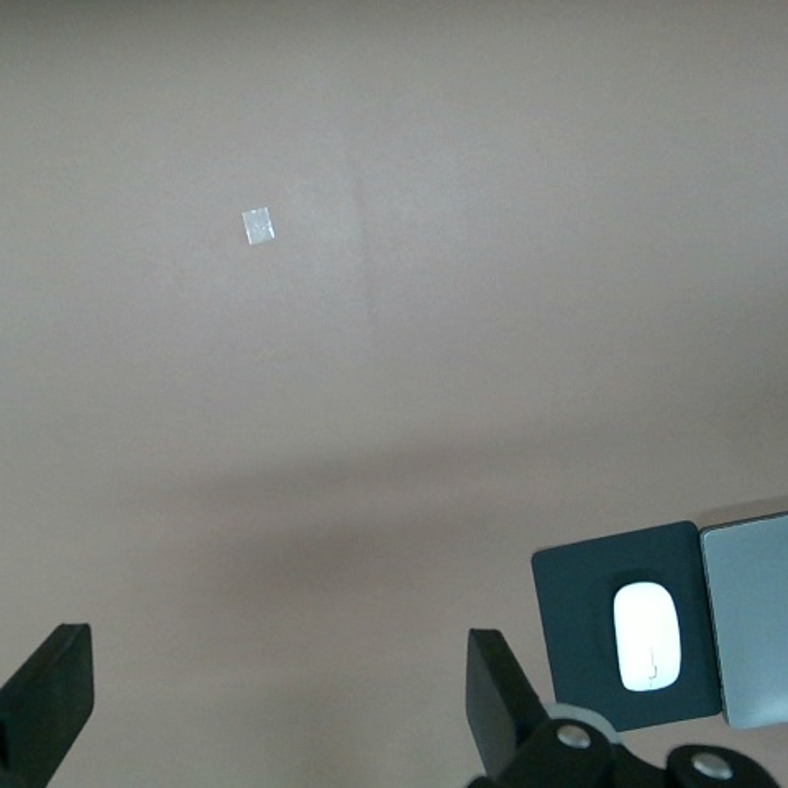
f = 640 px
Input: will need to grip the white mouse, how wide is it
[m] Leave out the unit.
Output: 0.061
Input: Find the distance between the white mouse and the camera. [m] Leave out the unit.
Output: 0.619
